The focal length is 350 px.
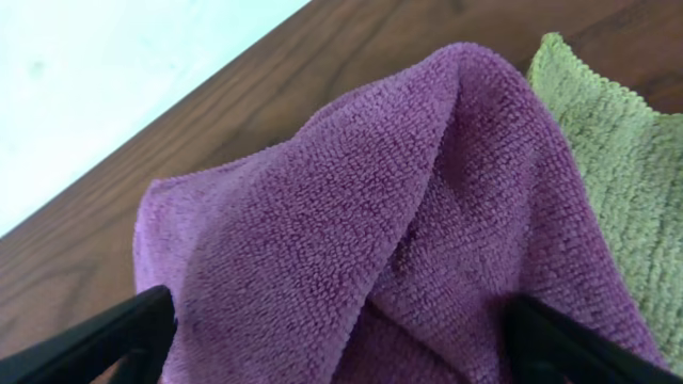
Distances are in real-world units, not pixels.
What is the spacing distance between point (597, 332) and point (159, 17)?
222 millimetres

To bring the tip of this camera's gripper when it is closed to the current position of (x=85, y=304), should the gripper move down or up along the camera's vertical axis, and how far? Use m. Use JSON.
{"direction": "down", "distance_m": 0.034}

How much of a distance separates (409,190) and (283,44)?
0.145m

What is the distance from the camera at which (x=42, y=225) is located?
9.46 inches

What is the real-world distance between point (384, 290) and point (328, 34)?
14.7 cm

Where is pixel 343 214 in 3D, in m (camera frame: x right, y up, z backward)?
(0.001, -0.006, -0.087)

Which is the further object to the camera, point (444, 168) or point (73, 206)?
point (73, 206)

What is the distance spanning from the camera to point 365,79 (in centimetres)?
17.0

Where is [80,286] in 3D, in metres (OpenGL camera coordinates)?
(-0.159, -0.059, -0.212)

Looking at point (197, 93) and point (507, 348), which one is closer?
point (507, 348)

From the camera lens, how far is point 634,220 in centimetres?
9.6

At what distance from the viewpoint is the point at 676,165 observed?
0.322 ft

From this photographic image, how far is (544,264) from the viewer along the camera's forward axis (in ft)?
0.280

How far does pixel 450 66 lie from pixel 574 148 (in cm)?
4.9

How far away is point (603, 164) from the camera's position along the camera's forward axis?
103 mm

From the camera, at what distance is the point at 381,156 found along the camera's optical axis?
88 mm

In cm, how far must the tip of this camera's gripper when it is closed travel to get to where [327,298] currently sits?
1.4

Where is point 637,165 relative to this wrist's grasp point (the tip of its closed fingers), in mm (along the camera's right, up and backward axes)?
(88, 42, -6)

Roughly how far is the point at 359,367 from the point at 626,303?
6.6 cm

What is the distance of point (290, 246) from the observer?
0.290 feet

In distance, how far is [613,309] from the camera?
0.262 ft

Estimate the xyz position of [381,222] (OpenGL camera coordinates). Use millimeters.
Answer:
(11, -8, -85)

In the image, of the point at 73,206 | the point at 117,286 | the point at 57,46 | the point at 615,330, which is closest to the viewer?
the point at 615,330

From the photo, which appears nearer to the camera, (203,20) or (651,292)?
(651,292)

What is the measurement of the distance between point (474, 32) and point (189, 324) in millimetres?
159

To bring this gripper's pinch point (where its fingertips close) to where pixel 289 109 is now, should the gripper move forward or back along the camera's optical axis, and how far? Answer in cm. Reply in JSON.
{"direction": "forward", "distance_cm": 8.8}

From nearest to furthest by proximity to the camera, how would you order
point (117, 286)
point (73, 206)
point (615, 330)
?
point (615, 330)
point (117, 286)
point (73, 206)
